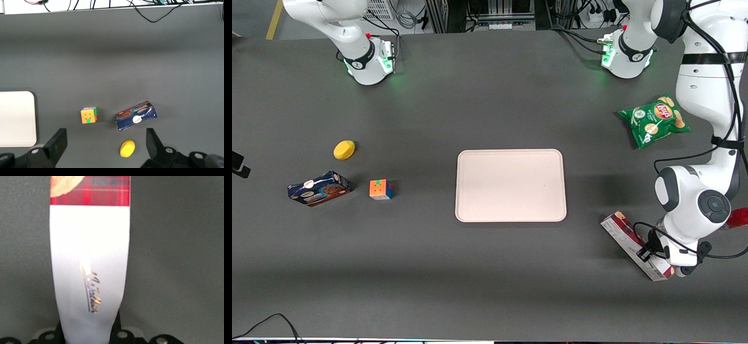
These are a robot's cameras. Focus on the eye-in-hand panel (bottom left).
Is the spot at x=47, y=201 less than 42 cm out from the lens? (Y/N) Y.
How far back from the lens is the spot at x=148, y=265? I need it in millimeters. Approximately 190 mm.
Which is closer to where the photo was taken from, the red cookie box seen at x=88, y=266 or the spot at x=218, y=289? The red cookie box seen at x=88, y=266.
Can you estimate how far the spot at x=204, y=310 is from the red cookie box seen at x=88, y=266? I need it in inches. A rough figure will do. Approximately 5 in.
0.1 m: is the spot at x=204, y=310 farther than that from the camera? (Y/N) Y.
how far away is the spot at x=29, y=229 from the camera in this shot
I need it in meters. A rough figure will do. Approximately 0.17 m.
